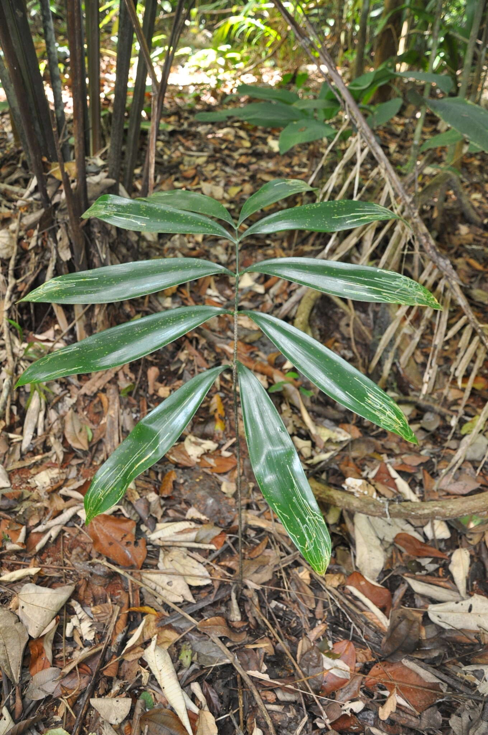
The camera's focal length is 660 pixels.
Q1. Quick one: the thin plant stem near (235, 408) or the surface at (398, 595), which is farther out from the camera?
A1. surface at (398, 595)

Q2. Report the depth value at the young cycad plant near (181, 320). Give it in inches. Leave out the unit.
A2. 22.0

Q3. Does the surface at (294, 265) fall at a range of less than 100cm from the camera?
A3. Yes

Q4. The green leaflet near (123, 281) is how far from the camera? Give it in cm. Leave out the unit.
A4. 55.2

